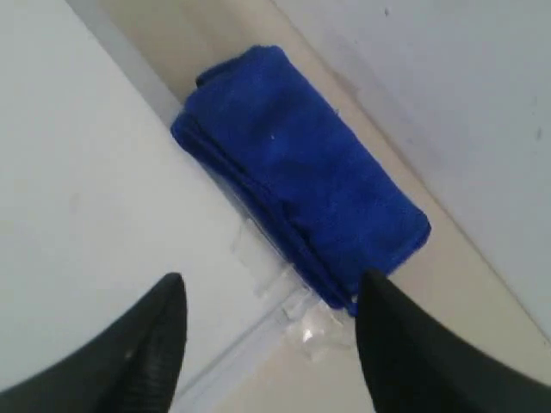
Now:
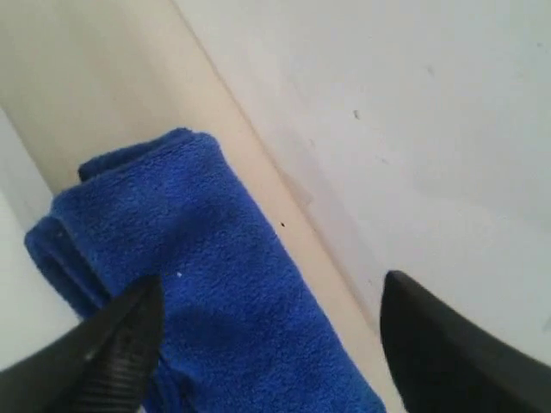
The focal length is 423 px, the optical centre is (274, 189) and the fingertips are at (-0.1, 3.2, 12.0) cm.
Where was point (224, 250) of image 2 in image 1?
[299, 121]
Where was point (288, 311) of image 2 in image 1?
[348, 155]
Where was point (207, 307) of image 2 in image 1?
[292, 156]
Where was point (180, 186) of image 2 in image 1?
[263, 83]
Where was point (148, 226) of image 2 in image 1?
[247, 110]
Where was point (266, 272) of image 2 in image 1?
[329, 133]
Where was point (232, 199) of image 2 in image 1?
[299, 88]
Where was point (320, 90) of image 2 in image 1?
out of view
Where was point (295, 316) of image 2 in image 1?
[353, 158]
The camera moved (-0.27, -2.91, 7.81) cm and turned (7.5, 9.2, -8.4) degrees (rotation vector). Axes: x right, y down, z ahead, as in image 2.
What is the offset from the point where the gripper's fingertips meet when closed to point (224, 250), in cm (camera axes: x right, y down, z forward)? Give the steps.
Same point in image 1: (299, 121)
Lens distortion: small
Without the rotation = (299, 121) rotated by (-7.5, -9.2, 8.4) degrees = (237, 176)
Parallax in y = 176 - 250 = -74 px
Pixels from centre = 176 - 189 = -13 px
Depth = (focal length * move down - pixels from centre * move ahead) / parallax = (423 * (-2.91) - (-13) * 7.81) / (-74) = (-1230.93 - (-101.53)) / (-74) = -1129.4 / (-74) = 15.3 cm
Right of the camera = (x - centre x) * depth / focal length = (224 - 274) * 15.3 / 423 = -1.8 cm
Down from the camera = (y - centre y) * depth / focal length = (250 - 189) * 15.3 / 423 = 2.2 cm
From the fingertips = (right, down, depth) - fingertips = (-1.8, 2.2, 15.3) - (-0.1, 3.2, 12.0) = (-1.7, -1.0, 3.3) cm
Between the fingers? no
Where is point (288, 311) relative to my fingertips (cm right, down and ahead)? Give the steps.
Same point in image 1: (348, 155)
Lens distortion: small
Without the rotation = (348, 155) rotated by (-7.5, -9.2, 8.4) degrees = (280, 217)
Parallax in y = 217 - 311 = -94 px
Pixels from centre = 217 - 189 = 28 px
Depth = (focal length * move down - pixels from centre * move ahead) / parallax = (423 * (-2.91) - 28 * 7.81) / (-94) = (-1230.93 - 218.68) / (-94) = -1449.61 / (-94) = 15.4 cm
Right of the camera = (x - centre x) * depth / focal length = (288 - 274) * 15.4 / 423 = 0.5 cm
Down from the camera = (y - centre y) * depth / focal length = (311 - 189) * 15.4 / 423 = 4.4 cm
From the fingertips = (right, down, depth) - fingertips = (0.5, 4.4, 15.4) - (-0.1, 3.2, 12.0) = (0.6, 1.2, 3.4) cm
Between the fingers? no
